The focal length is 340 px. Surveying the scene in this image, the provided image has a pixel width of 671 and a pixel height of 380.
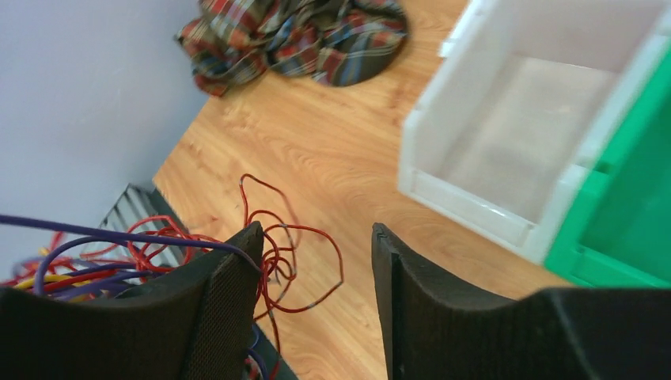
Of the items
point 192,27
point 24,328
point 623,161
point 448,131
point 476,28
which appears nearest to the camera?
point 24,328

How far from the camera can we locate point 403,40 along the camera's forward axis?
15.49 inches

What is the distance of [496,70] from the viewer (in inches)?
12.17

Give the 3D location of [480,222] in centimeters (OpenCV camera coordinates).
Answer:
(10.7, 2.5, 24.4)

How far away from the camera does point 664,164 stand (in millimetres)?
231

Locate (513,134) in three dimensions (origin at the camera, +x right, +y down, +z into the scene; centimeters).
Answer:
(15.6, -4.6, 29.1)

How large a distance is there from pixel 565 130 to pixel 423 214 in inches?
5.16

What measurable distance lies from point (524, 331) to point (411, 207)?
287 millimetres

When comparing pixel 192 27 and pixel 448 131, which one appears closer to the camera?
pixel 448 131

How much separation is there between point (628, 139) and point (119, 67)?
1.937 feet

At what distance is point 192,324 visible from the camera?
6.5 cm

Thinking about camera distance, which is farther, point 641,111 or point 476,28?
point 476,28

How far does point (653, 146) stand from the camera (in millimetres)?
237

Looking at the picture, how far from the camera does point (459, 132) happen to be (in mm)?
311

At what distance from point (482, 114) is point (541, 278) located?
0.488 ft

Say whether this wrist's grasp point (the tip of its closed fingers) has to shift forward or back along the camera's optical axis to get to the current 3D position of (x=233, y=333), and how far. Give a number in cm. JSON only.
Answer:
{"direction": "back", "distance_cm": 5.9}

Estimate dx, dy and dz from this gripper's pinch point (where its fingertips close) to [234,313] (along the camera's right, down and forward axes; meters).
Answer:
(-0.020, 0.014, -0.058)

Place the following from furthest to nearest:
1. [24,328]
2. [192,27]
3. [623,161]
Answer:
[192,27] > [623,161] > [24,328]

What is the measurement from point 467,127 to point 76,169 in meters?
0.567

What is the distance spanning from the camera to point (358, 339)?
0.970 feet

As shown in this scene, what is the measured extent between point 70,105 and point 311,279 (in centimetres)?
43.6

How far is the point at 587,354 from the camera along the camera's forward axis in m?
0.030

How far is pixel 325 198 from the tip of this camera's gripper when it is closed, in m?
0.220

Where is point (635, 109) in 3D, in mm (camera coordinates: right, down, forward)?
(167, -43, 185)

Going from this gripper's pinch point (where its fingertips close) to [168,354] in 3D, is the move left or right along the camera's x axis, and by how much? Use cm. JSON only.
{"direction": "left", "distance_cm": 2.3}

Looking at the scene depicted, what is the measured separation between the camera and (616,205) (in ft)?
0.773

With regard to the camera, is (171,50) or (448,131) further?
(171,50)
